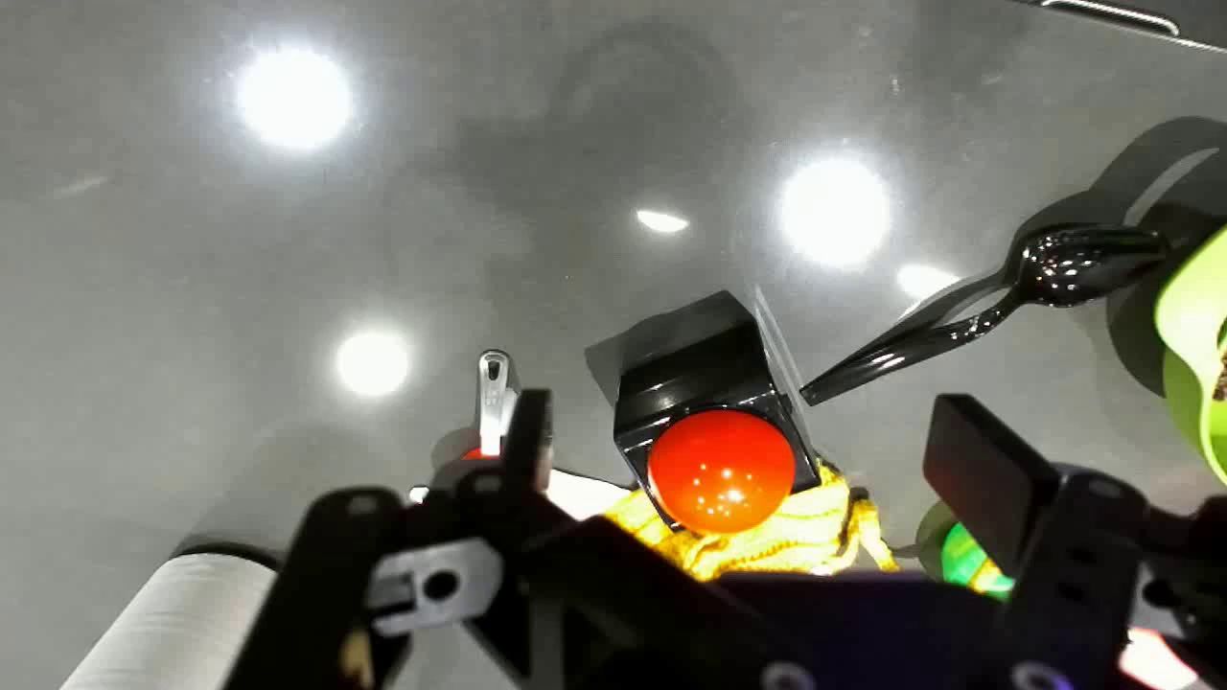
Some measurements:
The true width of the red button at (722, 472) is 3.5 in.
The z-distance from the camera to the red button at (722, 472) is 16.5 in.
